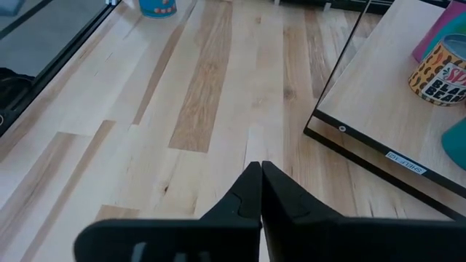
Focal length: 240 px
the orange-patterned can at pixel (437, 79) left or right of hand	right
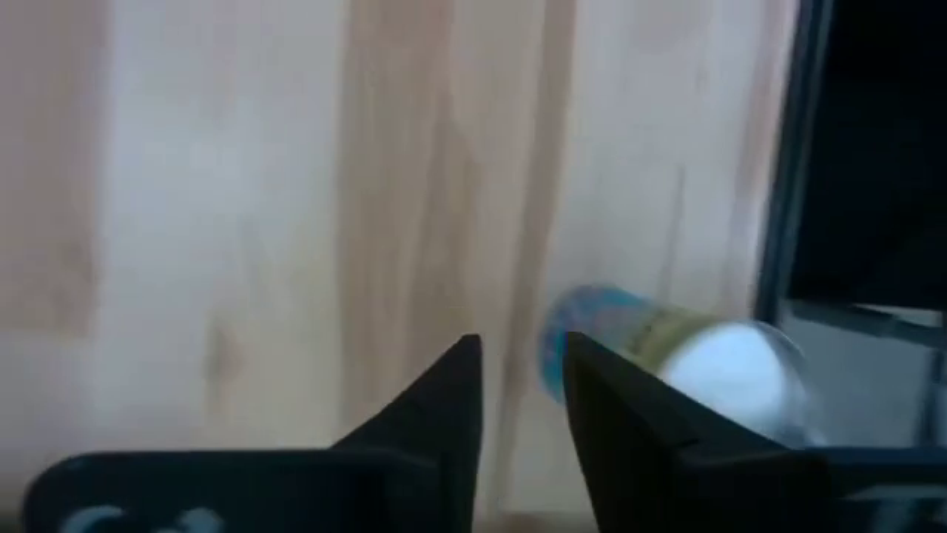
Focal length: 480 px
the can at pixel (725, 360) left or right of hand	right
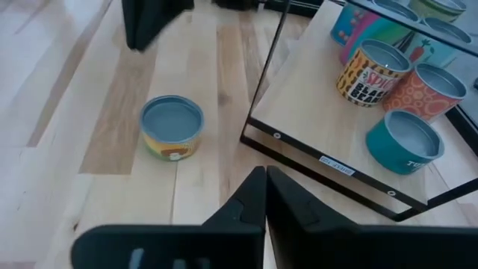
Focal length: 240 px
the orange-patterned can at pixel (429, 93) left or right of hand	right
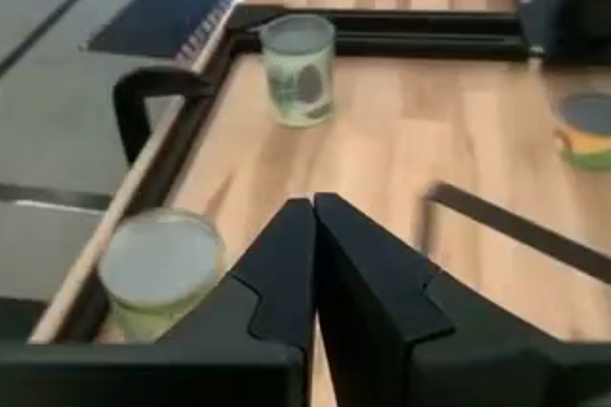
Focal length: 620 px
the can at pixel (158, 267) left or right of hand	left
